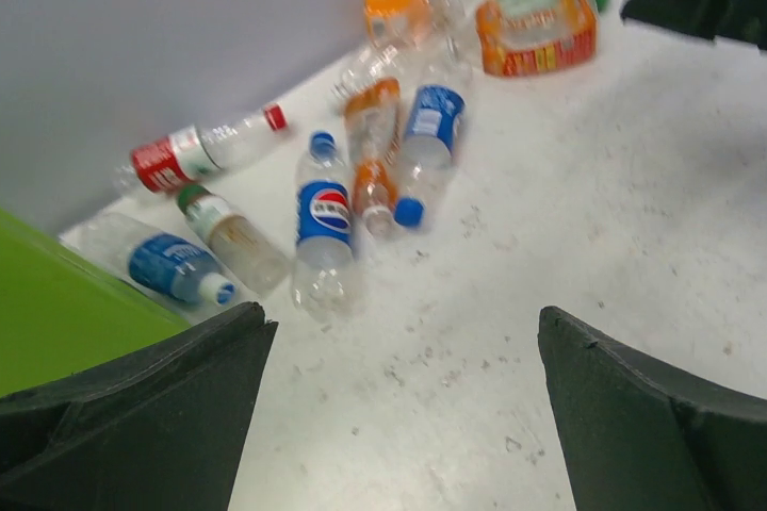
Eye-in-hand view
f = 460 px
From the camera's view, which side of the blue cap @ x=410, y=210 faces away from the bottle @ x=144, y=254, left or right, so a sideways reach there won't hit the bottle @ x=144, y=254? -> right
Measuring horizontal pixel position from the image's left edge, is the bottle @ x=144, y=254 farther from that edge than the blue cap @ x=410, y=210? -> no
